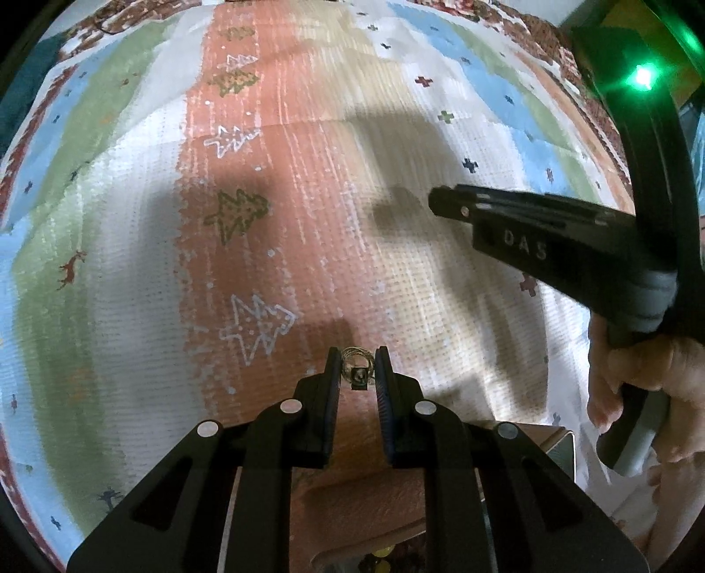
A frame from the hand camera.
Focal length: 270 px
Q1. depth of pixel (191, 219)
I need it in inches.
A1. 5.6 in

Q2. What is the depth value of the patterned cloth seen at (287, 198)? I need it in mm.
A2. 160 mm

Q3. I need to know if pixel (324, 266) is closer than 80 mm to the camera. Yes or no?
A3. No

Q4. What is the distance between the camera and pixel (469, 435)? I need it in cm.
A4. 6.8 cm

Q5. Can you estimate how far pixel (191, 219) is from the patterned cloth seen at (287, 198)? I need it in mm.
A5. 64 mm

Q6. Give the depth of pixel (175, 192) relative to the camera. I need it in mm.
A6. 143 mm

